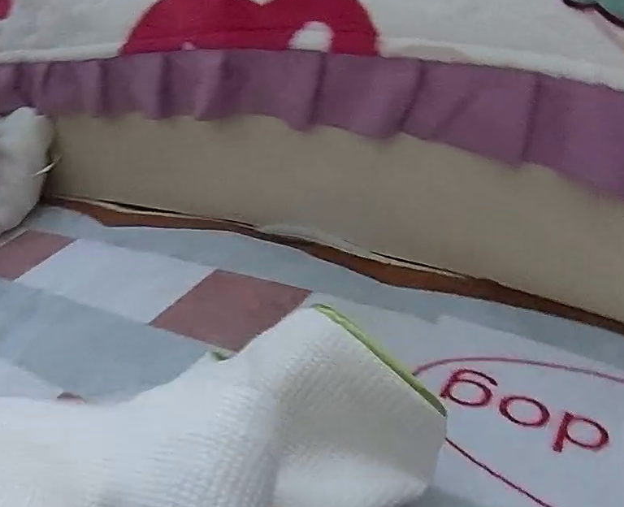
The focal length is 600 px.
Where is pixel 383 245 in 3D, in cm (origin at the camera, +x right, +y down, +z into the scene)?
(4.3, -0.6, 36.5)

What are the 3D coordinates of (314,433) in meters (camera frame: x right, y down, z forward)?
(0.001, 0.049, 0.161)

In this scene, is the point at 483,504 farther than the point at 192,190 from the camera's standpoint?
No

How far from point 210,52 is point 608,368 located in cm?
28.3

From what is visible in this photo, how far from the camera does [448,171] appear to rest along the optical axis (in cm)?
32.0

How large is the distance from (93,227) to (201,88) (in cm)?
15.4

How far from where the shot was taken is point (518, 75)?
0.275m

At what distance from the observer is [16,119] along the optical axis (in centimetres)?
46.3

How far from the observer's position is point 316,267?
0.367m

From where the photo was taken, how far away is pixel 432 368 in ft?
0.919

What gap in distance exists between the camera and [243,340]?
308mm

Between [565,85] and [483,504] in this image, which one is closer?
[483,504]

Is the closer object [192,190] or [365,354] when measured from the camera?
[365,354]

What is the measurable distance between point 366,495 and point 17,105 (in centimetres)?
46.5

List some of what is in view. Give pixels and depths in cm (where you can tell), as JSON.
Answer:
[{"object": "checked mat", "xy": [76, 304], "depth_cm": 35.6}, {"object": "white waffle-knit garment", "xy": [197, 449]}]

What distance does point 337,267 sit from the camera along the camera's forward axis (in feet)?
1.198

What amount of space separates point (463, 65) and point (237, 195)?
0.605ft

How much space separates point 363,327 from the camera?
31.2cm
